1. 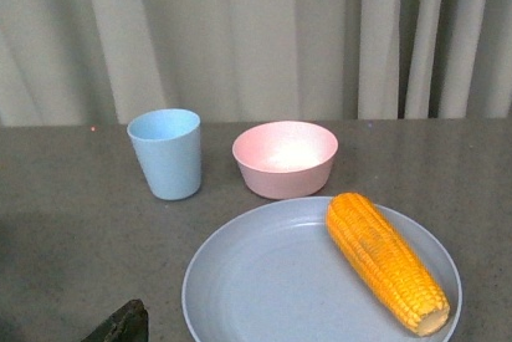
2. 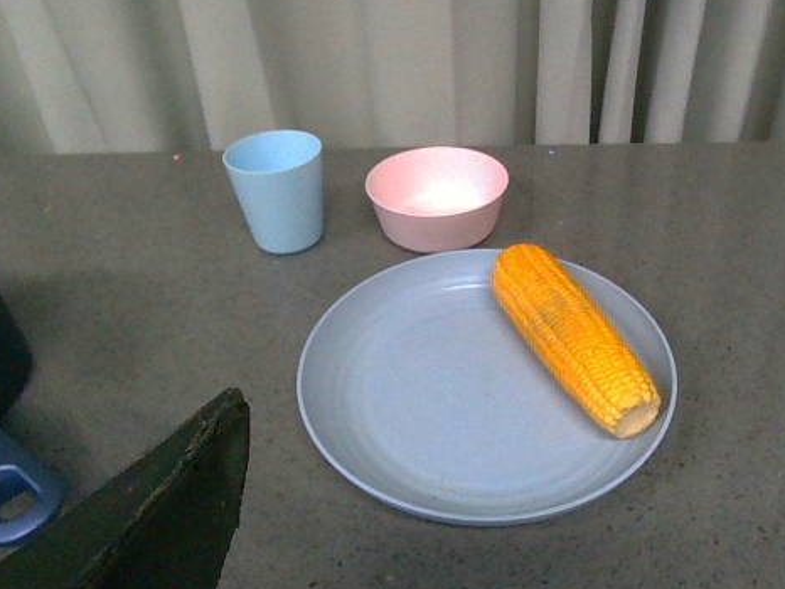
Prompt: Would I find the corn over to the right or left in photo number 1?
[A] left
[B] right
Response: B

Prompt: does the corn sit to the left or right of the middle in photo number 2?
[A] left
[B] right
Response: B

